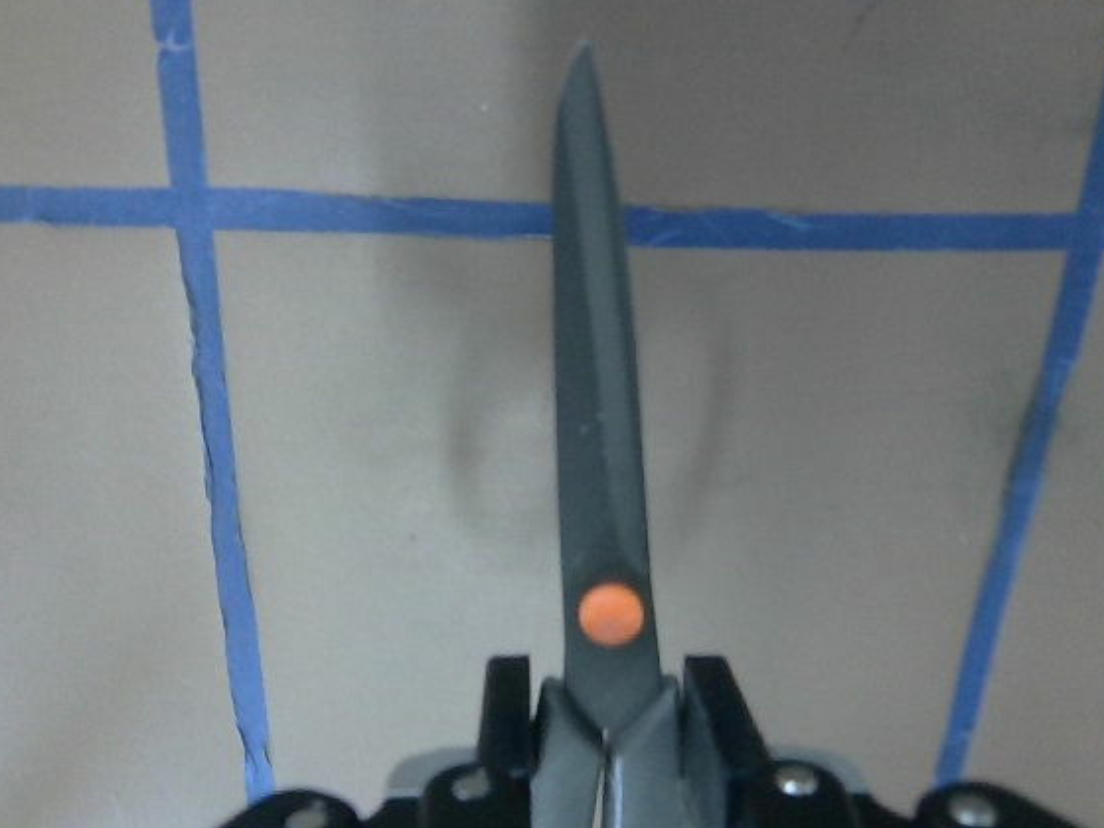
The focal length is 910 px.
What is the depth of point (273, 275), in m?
0.252
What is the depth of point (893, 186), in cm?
24.5
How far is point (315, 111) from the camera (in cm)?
23.6
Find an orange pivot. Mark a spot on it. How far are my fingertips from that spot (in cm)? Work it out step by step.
Where the fingertips would meet: at (605, 781), depth ~ 16.0 cm
Orange pivot: at (611, 609), depth ~ 14.6 cm
Ahead = object depth - fingertip depth = 14.6 - 16.0 = -1.4 cm
Right of the fingertips ~ 0.0 cm
Down from the fingertips ~ -3.3 cm
Distance = sqrt(ahead**2 + right**2 + down**2) = sqrt((-1.4)**2 + 0.0**2 + (-3.3)**2) = 3.6 cm
